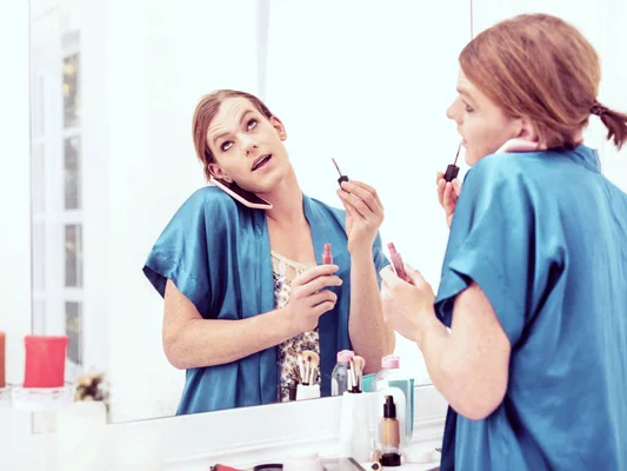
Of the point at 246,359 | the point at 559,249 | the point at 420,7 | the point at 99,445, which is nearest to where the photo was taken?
the point at 559,249

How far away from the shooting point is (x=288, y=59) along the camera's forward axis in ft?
5.27

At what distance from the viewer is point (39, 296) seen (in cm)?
135

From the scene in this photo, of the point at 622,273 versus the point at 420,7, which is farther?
the point at 420,7

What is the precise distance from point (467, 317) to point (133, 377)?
0.72 m

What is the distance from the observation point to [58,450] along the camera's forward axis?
4.17 ft

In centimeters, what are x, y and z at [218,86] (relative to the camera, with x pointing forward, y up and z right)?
(152, 32, -21)

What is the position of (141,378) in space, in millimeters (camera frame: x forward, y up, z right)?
(1445, -294, -353)

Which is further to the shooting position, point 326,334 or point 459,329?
point 326,334

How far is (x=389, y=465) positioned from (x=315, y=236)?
1.82 ft

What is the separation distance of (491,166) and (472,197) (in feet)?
0.19

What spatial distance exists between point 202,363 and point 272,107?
1.93 ft

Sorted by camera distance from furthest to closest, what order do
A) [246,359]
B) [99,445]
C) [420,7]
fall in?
[420,7], [246,359], [99,445]

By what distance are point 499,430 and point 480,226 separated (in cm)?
34

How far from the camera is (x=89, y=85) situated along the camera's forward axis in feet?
4.59

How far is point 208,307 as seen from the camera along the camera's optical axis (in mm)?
1525

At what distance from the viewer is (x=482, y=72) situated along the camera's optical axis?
47.7 inches

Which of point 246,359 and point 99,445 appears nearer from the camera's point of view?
point 99,445

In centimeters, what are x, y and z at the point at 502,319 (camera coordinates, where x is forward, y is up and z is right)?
(107, -13, 29)

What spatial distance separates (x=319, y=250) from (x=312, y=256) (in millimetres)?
23

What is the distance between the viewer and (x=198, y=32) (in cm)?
150

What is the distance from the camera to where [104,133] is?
1412 millimetres

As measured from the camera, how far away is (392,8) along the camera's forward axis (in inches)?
71.5
